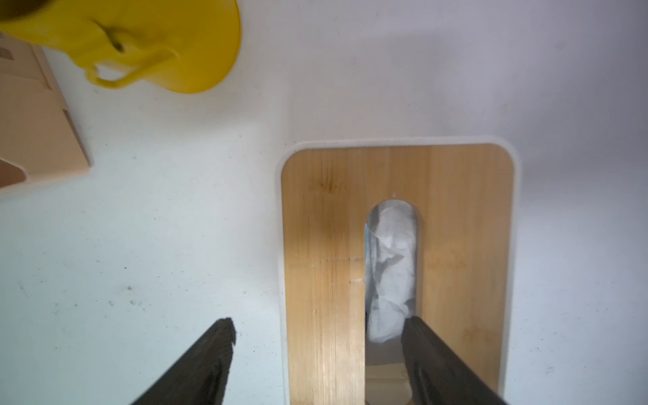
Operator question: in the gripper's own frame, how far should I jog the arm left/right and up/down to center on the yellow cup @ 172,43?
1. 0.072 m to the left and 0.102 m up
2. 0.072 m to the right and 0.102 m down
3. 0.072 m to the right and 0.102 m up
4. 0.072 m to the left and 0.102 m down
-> 1
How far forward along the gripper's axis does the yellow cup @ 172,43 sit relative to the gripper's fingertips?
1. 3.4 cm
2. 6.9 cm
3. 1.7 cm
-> 2
